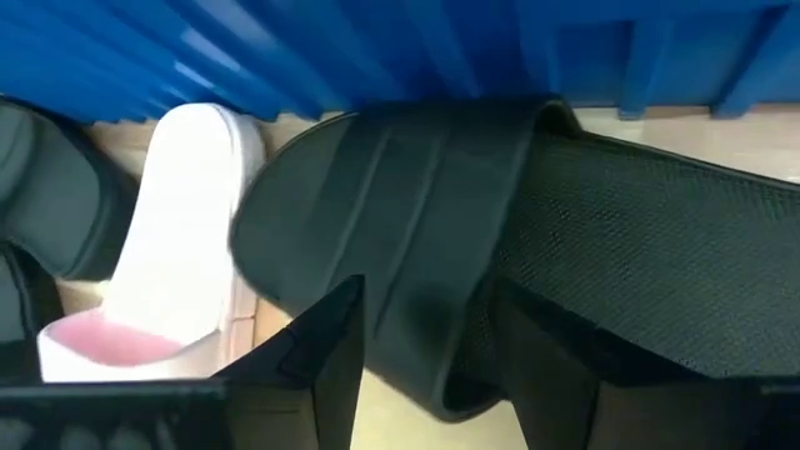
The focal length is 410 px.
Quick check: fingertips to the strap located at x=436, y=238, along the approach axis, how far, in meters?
0.018 m.
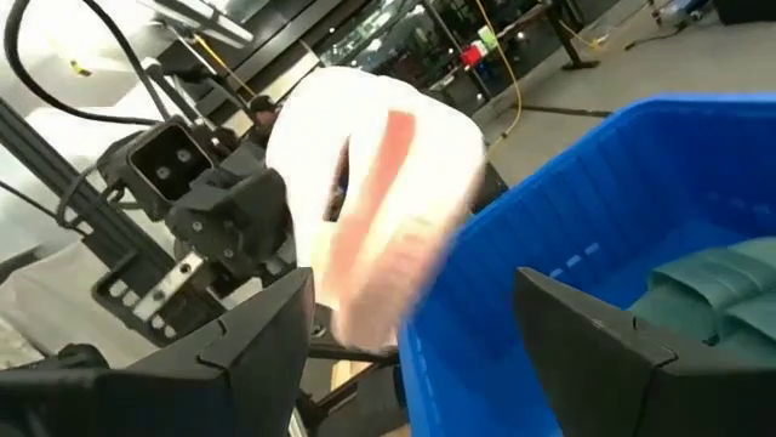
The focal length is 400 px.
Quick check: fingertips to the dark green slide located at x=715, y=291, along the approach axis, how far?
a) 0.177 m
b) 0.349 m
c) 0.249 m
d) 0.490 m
c
